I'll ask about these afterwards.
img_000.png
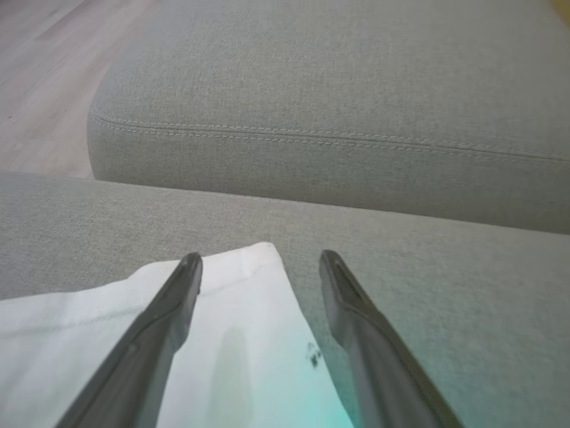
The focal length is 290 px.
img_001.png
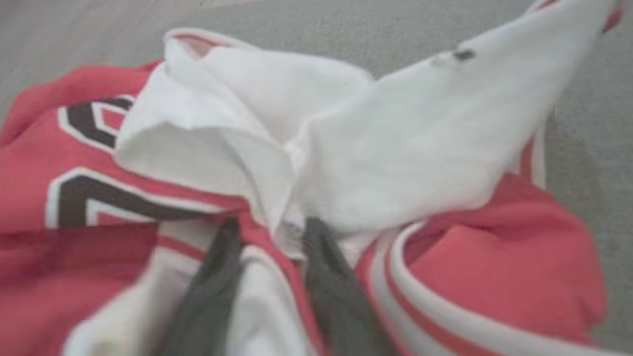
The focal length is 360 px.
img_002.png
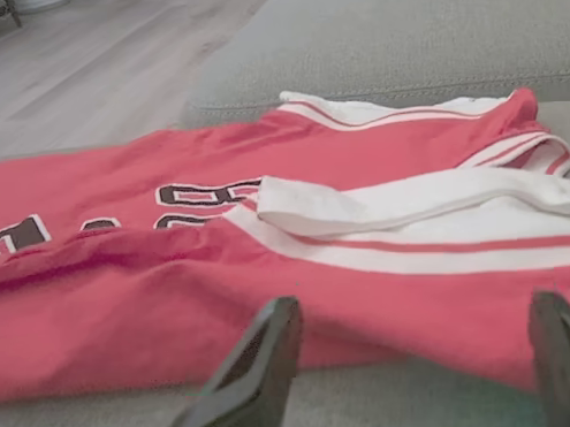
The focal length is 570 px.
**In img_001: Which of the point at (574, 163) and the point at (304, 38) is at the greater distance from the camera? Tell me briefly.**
The point at (304, 38), by depth.

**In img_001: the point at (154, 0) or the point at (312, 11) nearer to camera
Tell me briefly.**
the point at (312, 11)

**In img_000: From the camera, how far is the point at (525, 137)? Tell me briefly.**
About 0.252 m.

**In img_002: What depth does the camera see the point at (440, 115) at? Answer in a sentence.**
I'd say 0.319 m.

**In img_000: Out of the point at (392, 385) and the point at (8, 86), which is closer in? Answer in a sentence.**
That's the point at (392, 385).

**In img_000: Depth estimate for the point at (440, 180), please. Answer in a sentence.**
It's about 0.262 m away.

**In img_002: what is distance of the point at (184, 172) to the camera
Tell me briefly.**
Roughly 0.322 m.

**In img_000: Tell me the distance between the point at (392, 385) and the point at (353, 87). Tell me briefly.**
0.256 m or so.

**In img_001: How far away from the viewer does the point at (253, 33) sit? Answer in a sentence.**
It's about 0.233 m away.

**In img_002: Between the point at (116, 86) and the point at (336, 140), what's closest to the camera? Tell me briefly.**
Going with the point at (336, 140).

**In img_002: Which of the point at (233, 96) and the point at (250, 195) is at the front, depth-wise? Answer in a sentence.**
The point at (250, 195) is in front.

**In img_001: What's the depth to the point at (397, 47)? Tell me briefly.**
About 0.203 m from the camera.

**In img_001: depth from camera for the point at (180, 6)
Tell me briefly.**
1.002 m or so.

